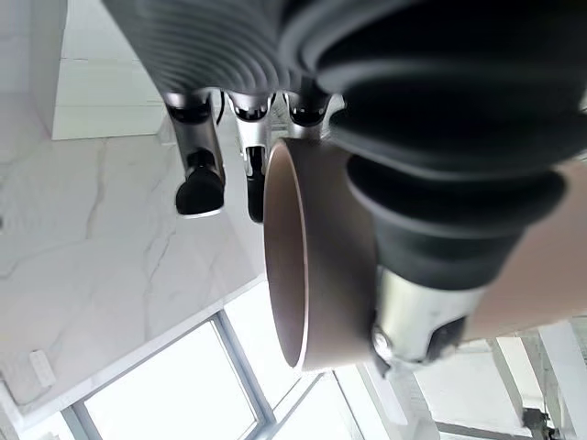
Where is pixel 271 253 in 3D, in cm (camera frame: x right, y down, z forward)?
(-1.7, 1.0, 17.2)

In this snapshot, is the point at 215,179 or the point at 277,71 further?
the point at 215,179

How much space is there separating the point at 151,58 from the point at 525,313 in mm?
156

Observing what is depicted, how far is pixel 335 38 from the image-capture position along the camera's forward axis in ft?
0.170

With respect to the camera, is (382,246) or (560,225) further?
(560,225)

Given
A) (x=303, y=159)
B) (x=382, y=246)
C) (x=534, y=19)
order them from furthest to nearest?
(x=303, y=159)
(x=382, y=246)
(x=534, y=19)

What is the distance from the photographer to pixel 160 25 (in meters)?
0.061

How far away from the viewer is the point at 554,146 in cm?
4.7

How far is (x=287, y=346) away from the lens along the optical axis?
0.480 ft

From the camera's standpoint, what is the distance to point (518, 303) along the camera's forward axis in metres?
0.109

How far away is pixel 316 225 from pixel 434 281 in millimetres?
38

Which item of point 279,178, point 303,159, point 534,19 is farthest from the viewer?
point 279,178

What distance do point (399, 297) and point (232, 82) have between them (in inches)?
2.89

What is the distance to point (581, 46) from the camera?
0.137 ft

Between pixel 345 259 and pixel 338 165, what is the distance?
1.33 inches

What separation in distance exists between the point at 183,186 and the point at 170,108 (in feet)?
0.107

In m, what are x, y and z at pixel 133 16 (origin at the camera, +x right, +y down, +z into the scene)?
(-0.036, -0.048, 0.061)

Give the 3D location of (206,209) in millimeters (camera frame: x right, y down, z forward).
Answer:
(-42, -13, 129)

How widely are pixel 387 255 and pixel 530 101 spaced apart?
0.127 ft

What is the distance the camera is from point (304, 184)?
94 mm

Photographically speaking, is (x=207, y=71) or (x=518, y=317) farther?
(x=518, y=317)

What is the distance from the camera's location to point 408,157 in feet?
0.164

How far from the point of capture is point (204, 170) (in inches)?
5.07
